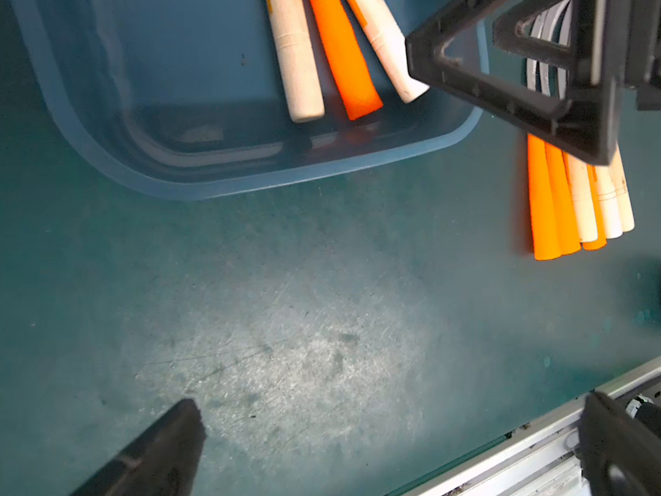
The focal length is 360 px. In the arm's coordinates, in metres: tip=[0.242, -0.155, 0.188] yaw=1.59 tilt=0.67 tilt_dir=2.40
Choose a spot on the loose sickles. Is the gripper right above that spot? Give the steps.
Loose sickles: at (572, 204)
Where the gripper would land: (256, 299)
Offset right in the picture: about 0.314 m
Offset up in the picture: about 0.069 m
Picture right, in the arm's axes = (cos(yaw), sin(yaw)) = (cos(1.59), sin(1.59)) = (-0.019, 1.000)
Picture up, in the arm's axes = (-sin(yaw), cos(yaw)) = (-1.000, -0.019)
Move = offset right * picture right + offset up * picture up = 0.314 * (-0.019, 1.000) + 0.069 * (-1.000, -0.019) = (-0.075, 0.313) m
Target = tip + move = (0.242, -0.155) + (-0.075, 0.313) = (0.167, 0.158) m
Length of the move = sqrt((-0.075)^2 + 0.313^2) = 0.322 m
Lined up (within 0.02 m)? 0.322 >= 0.02, so no
